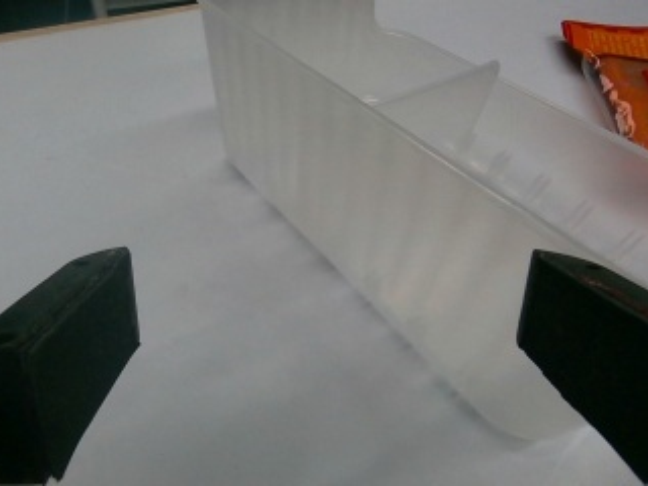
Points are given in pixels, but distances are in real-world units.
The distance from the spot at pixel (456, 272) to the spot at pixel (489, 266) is 1.4 cm.
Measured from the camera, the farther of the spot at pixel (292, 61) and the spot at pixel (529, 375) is the spot at pixel (292, 61).
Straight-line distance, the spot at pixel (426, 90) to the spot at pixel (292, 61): 8.4 cm.
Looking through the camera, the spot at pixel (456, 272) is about 14.0 cm away.
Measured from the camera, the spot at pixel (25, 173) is 23.1 cm away.
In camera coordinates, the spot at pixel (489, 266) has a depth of 12.8 cm.
